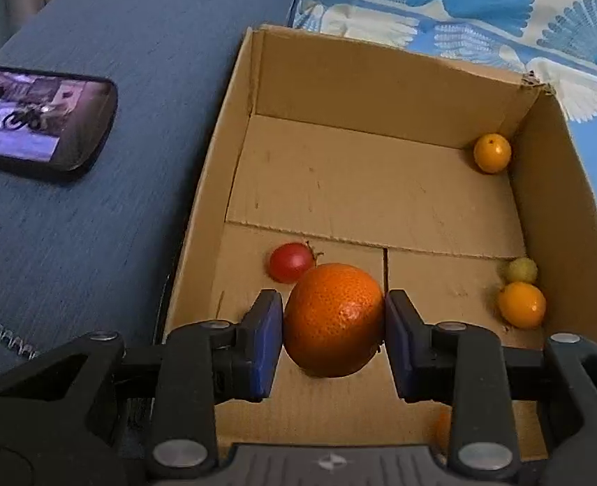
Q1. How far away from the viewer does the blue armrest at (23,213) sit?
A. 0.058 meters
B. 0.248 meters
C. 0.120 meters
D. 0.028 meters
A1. B

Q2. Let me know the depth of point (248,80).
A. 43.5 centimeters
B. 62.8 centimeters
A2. A

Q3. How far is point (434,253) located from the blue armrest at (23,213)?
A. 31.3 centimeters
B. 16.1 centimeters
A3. A

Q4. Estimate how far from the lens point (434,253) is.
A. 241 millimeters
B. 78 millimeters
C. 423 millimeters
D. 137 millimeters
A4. C

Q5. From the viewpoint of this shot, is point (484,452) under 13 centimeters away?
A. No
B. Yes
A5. B

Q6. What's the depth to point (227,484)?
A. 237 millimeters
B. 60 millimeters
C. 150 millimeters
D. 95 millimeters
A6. B

